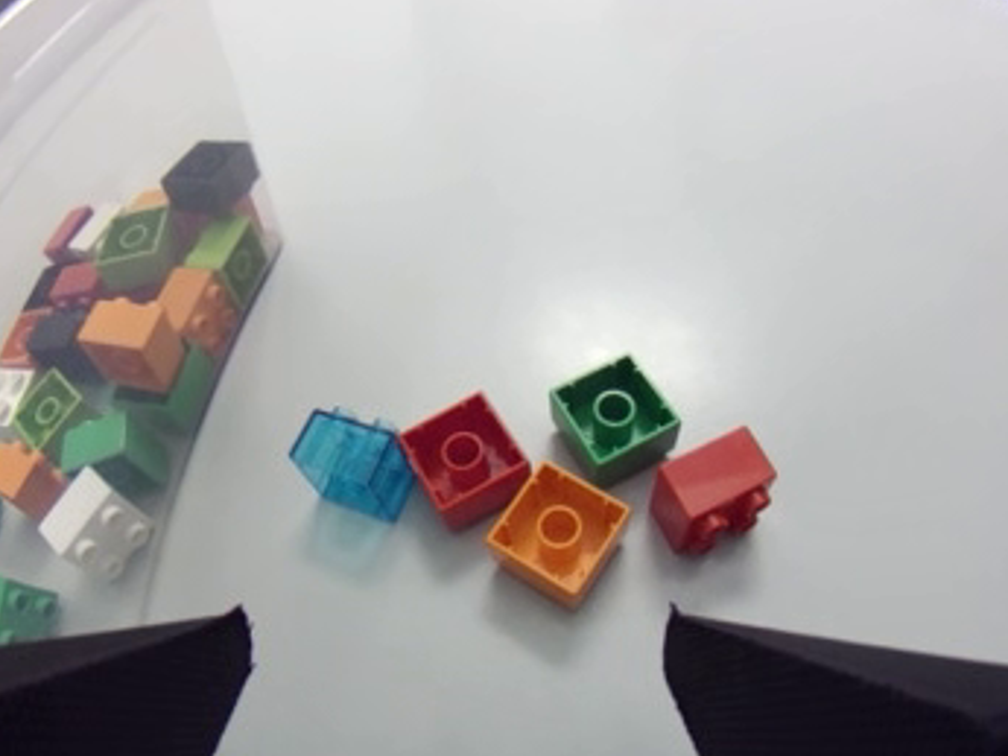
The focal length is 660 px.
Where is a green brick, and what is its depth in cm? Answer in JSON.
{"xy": [615, 418], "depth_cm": 21.7}
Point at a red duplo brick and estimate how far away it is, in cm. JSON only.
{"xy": [711, 483], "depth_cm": 18.0}
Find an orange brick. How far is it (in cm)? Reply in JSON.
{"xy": [127, 342], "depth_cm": 20.1}
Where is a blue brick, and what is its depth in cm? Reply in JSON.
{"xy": [349, 453], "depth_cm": 20.6}
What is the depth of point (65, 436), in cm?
17.7
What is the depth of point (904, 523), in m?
0.191
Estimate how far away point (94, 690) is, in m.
0.061
